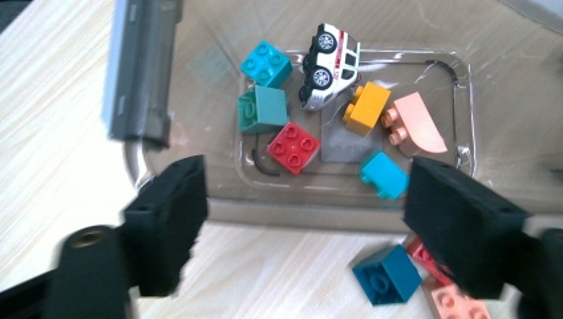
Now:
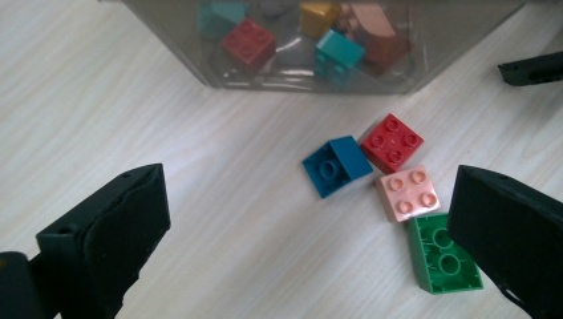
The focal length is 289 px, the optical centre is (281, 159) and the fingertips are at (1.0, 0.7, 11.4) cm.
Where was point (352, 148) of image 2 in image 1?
[401, 259]
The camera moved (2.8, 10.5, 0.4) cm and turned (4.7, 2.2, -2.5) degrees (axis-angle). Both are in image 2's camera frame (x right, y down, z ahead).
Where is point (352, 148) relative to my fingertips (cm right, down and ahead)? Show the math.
Match in image 1: (401, 259)
Lens distortion: small
With the camera's turn undone = (401, 259) rotated by (-4.7, -2.2, 2.5) degrees = (387, 290)
Disparity in y = 290 - 148 = 142 px
Pixels from centre = 290 - 159 = 131 px
Depth = (focal length * move down - pixels from centre * move ahead) / disparity = (289 * 10.5 - 131 * 0.4) / 142 = (3034.5 - 52.4) / 142 = 2982.1 / 142 = 21.0 cm
Right of the camera = (x - centre x) * depth / focal length = (352 - 281) * 21.0 / 289 = 5.2 cm
Down from the camera = (y - centre y) * depth / focal length = (148 - 159) * 21.0 / 289 = -0.8 cm
Offset = (right, down, depth) - fingertips = (5.2, -0.8, 21.0) - (1.0, 0.7, 11.4) = (4.2, -1.5, 9.6) cm
If I closed now, would that point be between the fingertips? no
